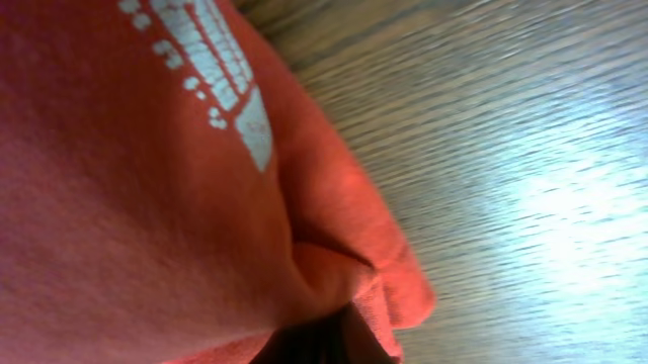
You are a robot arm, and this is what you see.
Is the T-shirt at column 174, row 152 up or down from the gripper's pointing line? up
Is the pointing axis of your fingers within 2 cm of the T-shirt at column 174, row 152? no
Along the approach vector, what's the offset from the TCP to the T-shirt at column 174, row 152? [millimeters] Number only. 11
